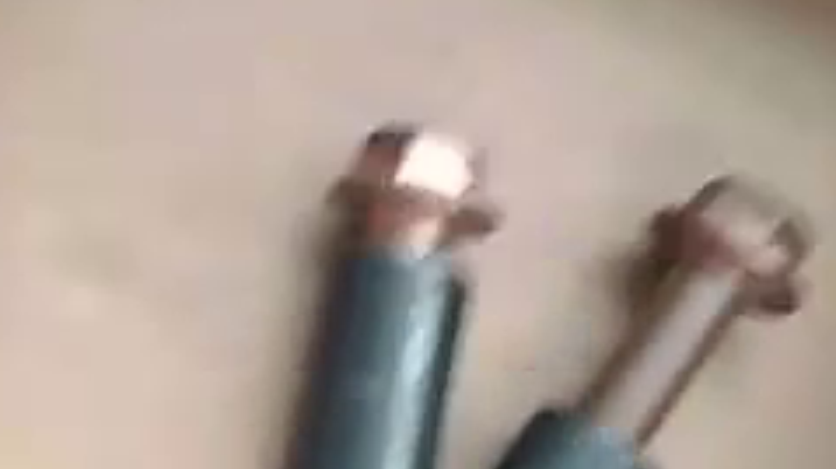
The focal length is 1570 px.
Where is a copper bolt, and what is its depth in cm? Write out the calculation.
Position in the image: (732, 250)
Edge pixels: (592, 383), (789, 204)
Size in pixels = sqrt((789 - 592)**2 + (383 - 204)**2) = 266 px
Physical size ~ 3.1 cm
Depth = focal length * physical size / size in pixels = 1570 * 3.1 / 266 = 18.3 cm
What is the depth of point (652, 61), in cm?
20.5
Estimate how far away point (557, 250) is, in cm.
20.2
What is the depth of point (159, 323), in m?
0.20
